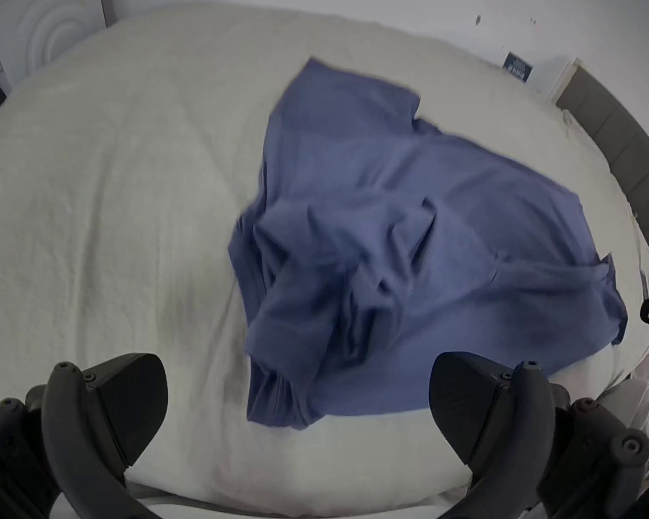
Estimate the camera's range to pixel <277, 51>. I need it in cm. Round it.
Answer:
34
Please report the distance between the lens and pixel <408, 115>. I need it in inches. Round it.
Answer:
12
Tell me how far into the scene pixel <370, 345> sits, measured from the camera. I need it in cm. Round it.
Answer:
17
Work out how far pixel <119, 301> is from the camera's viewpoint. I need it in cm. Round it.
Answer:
15
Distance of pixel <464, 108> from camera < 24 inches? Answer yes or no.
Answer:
Yes.
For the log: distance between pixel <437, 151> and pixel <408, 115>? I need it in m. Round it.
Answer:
0.07
